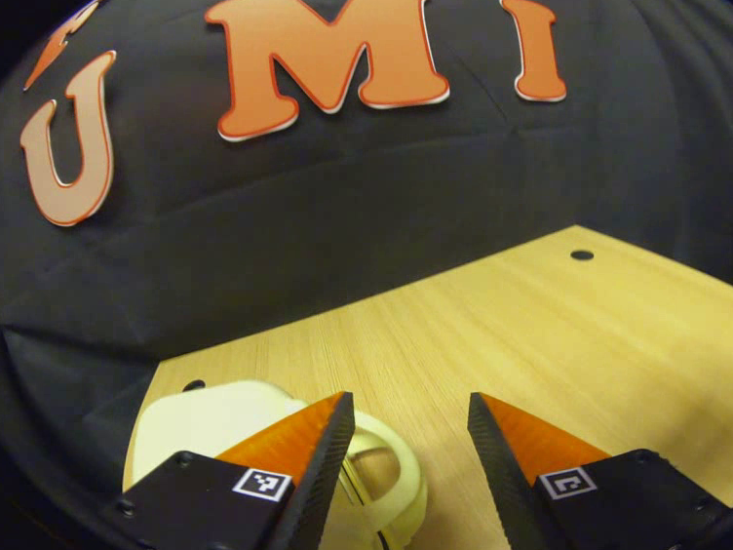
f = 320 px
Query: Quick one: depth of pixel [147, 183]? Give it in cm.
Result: roughly 39.8 centimeters
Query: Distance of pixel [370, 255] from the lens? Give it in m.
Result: roughly 0.597 meters
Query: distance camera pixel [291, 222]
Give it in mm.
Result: roughly 518 millimeters
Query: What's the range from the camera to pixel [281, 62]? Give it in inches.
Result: roughly 14.1 inches
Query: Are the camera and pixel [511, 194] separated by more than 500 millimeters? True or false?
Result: true
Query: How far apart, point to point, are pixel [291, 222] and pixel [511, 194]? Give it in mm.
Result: roughly 468 millimeters
